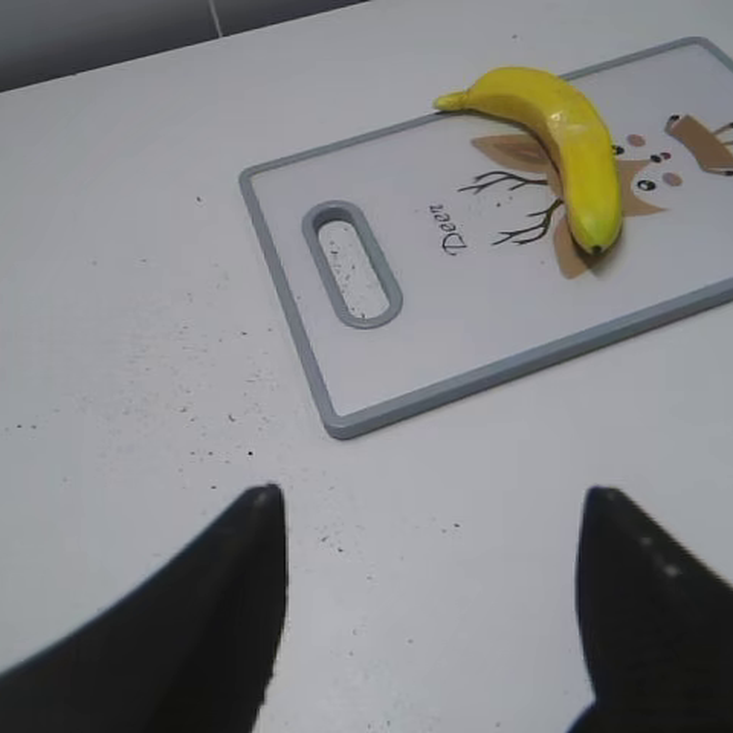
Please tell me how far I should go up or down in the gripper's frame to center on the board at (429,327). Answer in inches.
In the gripper's own frame, the vertical correction needed to align with the board at (429,327) is 2.5 inches down.

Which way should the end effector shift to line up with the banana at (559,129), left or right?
That's right.

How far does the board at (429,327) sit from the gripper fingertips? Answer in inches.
11.7 inches.

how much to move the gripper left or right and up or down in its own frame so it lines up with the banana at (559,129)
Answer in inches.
Go 3.2 inches to the right and 1.4 inches up.

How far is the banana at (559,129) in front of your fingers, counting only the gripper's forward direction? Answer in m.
I'd say 0.370 metres.

